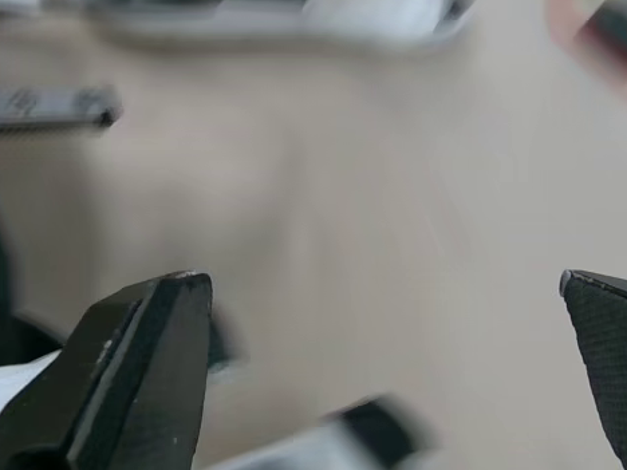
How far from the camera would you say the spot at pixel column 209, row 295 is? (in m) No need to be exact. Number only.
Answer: 0.10
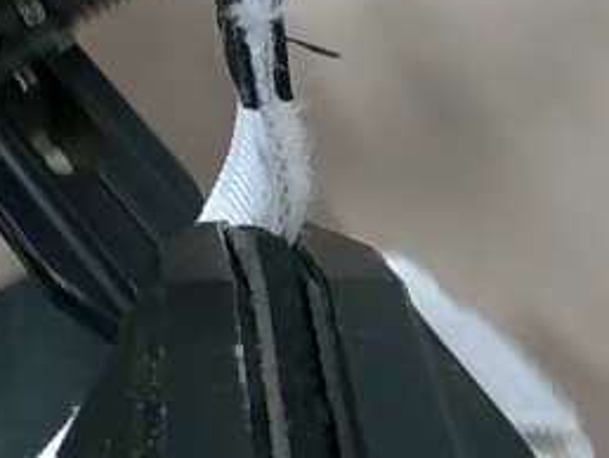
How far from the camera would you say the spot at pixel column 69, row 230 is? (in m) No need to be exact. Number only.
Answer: 0.15
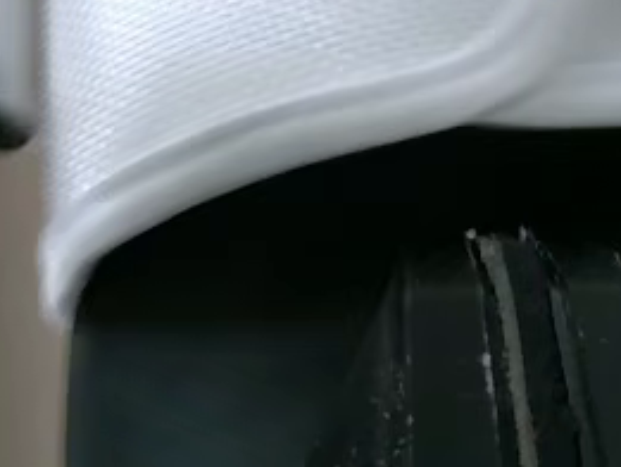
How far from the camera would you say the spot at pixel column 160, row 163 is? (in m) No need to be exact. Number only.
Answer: 0.09
